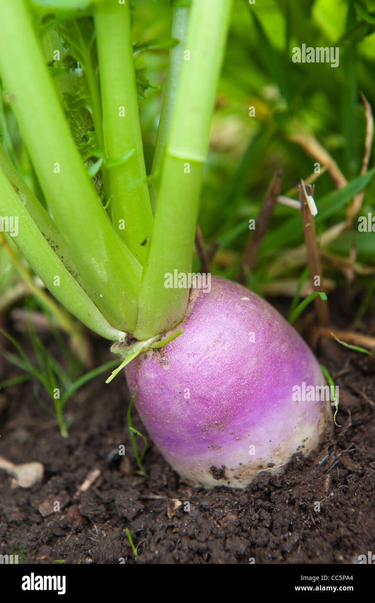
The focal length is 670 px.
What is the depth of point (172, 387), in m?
0.251
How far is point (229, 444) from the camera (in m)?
0.255
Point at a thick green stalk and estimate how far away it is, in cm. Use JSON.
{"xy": [169, 91], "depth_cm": 25.2}
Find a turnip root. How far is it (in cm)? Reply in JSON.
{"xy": [230, 391], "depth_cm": 24.9}
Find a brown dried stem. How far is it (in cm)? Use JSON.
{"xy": [313, 251], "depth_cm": 28.5}
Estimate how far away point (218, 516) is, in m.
0.245
